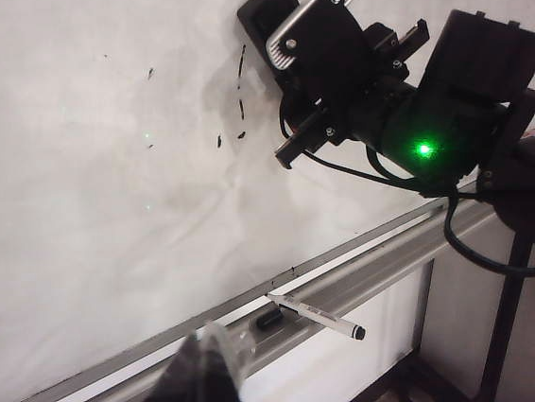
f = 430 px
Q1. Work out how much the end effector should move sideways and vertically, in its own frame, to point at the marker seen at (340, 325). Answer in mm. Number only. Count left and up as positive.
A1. -119, -302

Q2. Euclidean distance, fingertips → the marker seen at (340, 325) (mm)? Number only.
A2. 428

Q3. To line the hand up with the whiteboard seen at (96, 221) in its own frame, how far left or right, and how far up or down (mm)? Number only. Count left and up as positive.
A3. 120, -140

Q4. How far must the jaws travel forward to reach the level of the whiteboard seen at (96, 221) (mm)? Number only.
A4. 246

